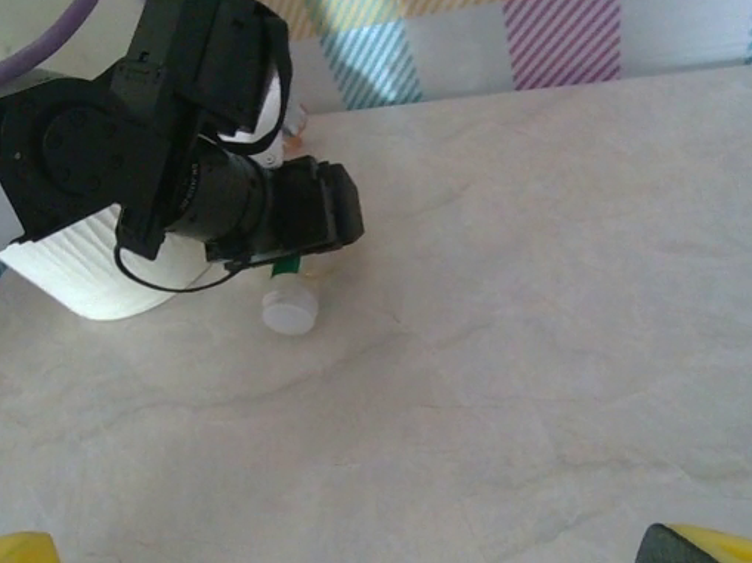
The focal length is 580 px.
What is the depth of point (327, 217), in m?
0.382
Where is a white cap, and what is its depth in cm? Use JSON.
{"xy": [291, 305], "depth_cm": 42.0}
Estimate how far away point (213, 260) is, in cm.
37.1
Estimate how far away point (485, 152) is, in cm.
48.9
